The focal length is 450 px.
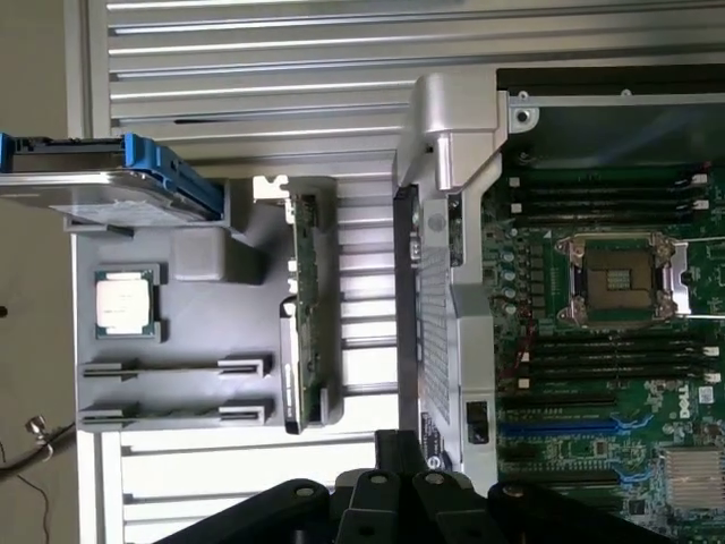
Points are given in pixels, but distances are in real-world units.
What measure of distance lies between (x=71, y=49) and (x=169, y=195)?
23.4cm

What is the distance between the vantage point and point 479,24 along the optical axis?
1.261 ft

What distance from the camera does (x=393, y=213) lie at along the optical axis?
0.37m

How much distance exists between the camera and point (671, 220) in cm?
36.2

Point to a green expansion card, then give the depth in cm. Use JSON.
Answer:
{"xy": [303, 317], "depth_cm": 29.9}

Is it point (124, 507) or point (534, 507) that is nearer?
point (534, 507)

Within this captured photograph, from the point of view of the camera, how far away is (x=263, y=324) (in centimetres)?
36.8

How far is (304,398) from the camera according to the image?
0.985ft

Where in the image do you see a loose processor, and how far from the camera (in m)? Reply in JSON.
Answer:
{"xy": [121, 305], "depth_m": 0.355}

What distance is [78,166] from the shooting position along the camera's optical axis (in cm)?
22.6

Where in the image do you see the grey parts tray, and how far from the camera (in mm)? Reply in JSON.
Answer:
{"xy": [181, 336], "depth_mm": 368}

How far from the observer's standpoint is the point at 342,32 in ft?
1.27

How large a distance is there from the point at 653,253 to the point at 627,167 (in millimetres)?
73

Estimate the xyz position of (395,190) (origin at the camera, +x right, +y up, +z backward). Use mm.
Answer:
(27, 67, -348)

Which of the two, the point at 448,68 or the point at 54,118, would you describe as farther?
the point at 54,118

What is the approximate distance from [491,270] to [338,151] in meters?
0.16

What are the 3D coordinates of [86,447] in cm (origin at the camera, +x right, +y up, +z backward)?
(-23.1, -14.3, -37.0)

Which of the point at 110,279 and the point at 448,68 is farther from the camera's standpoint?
the point at 448,68

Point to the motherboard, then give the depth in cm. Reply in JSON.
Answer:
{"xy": [612, 363], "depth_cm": 35.7}

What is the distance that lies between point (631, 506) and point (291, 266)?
1.085ft

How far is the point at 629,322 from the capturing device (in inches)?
14.13
